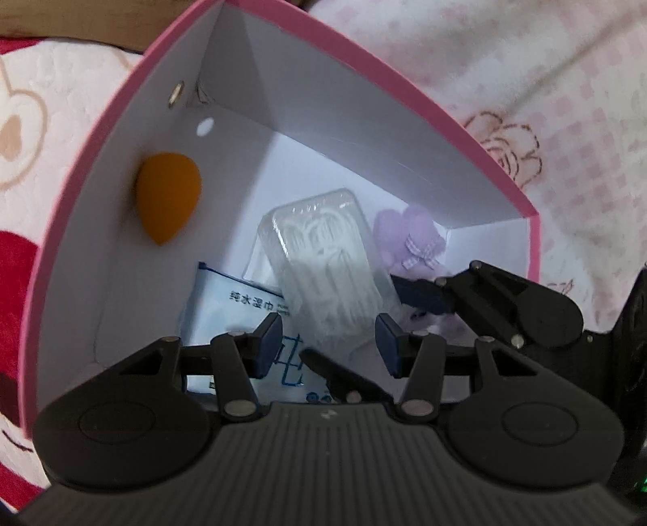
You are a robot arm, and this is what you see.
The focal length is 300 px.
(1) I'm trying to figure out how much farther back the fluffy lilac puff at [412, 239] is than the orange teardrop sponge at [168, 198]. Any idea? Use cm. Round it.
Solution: 8 cm.
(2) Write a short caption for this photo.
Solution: Robot gripper over a pink-rimmed box of small items
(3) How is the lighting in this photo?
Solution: The light is soft and somewhat dim, with shadows along the inside walls of the box.
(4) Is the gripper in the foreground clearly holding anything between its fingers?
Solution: No, its fingers are apart and nothing is clearly held between them.
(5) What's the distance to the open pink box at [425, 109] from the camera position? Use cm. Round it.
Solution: 15 cm.
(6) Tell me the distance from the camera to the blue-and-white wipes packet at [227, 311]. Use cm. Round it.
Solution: 17 cm.
